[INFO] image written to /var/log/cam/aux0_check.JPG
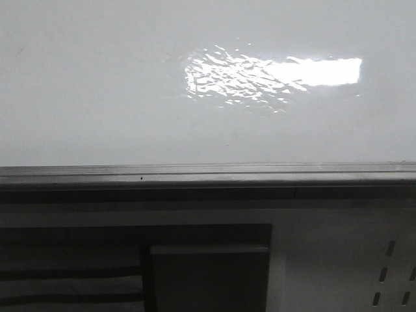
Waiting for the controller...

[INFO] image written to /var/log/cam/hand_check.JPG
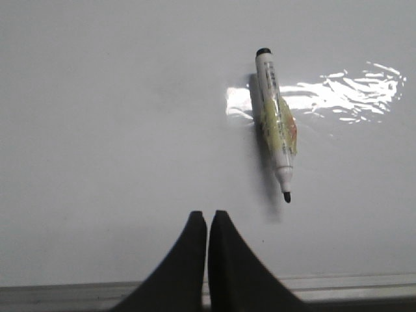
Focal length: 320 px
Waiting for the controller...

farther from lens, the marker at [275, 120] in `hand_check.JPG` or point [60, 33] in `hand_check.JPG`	point [60, 33] in `hand_check.JPG`
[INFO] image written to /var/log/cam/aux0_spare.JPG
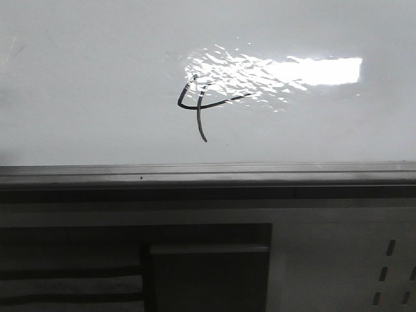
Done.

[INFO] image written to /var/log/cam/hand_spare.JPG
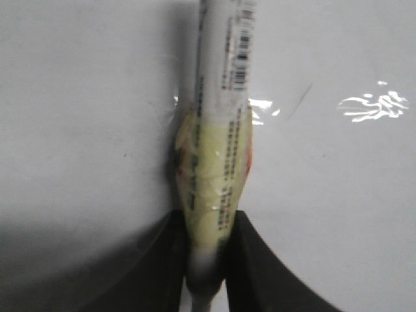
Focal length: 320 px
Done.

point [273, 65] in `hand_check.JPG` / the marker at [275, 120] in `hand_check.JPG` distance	0.048 m
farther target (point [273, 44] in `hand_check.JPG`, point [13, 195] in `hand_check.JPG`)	point [273, 44] in `hand_check.JPG`
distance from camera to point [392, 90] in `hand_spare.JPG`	0.130 m
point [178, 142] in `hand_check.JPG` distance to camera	0.270 m
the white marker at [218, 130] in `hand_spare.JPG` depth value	0.089 m
